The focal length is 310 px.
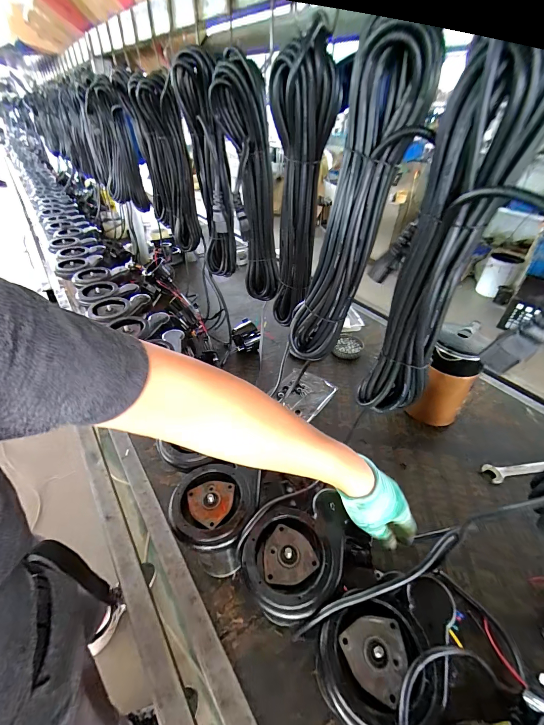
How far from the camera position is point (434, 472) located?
668 mm

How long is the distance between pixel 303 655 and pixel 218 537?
0.234 m

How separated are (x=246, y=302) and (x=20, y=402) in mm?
1069

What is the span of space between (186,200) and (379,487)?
76.0cm

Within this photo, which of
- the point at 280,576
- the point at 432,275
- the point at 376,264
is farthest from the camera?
the point at 280,576

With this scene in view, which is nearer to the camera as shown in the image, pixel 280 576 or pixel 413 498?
pixel 280 576

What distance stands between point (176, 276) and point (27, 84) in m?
1.728

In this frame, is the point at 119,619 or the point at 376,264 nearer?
the point at 376,264

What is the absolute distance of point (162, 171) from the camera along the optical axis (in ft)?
2.455

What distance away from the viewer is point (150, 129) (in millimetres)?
672

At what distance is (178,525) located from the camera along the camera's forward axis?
1.332 feet

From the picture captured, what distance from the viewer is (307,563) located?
382 mm

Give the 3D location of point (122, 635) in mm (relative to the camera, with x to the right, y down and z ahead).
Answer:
(-484, 880, 984)

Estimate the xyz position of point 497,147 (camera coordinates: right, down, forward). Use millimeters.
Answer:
(160, -153, 217)

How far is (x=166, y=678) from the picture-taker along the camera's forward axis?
1.380 ft

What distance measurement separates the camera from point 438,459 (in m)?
0.690

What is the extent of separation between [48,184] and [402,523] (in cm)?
265.2

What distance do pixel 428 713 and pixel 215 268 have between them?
71.3 centimetres

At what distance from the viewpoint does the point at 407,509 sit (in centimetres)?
40.8

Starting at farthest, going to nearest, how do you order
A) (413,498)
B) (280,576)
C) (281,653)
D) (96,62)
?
(96,62) > (413,498) > (281,653) > (280,576)

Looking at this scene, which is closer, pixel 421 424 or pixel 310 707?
pixel 310 707

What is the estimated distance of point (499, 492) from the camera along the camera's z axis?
2.090ft

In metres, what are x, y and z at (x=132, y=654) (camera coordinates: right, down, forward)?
(-0.438, 0.916, 0.955)
